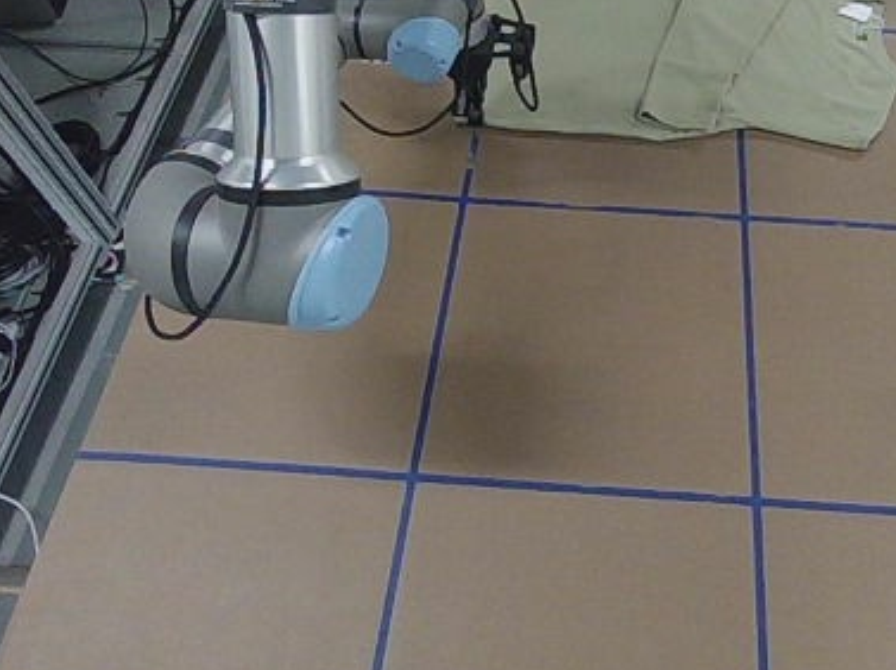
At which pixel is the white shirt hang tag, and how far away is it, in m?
(854, 10), 1.473 m
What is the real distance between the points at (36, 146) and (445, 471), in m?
1.34
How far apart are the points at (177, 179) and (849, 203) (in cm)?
88.0
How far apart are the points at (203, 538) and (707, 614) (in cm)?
56.2
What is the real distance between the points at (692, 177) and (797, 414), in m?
0.38
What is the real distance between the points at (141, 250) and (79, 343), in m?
1.57
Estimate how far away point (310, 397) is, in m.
1.08
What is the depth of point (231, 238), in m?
0.71
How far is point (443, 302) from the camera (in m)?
1.16
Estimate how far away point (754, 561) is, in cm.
96.6
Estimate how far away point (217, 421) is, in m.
1.06
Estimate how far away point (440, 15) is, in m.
1.02
